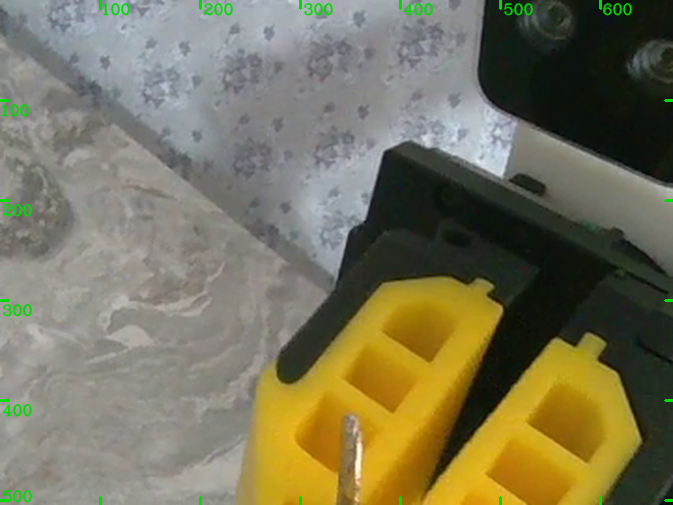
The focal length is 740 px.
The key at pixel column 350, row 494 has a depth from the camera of 3.8 in.
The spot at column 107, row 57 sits 29.4 in from the camera.
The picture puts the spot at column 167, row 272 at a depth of 23.2 in.
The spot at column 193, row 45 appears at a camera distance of 28.6 in.
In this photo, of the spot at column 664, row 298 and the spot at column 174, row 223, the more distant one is the spot at column 174, row 223.
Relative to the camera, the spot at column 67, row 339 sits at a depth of 18.5 in.
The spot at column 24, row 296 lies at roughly 18.6 in from the camera.
